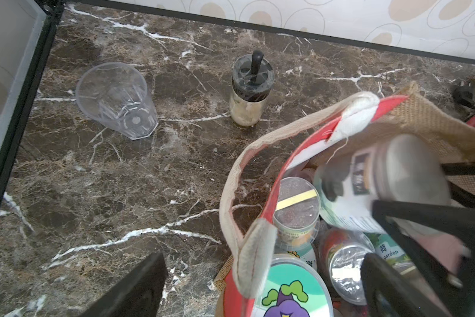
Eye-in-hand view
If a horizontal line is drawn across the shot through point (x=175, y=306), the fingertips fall above it.
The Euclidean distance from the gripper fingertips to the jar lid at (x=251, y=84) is 23.7 centimetres.
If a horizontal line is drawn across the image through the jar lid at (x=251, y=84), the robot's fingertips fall below it.
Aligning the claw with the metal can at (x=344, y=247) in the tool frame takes 9.5 centimetres right and 11.2 centimetres down.
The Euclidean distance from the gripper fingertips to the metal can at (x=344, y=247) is 17.7 centimetres.
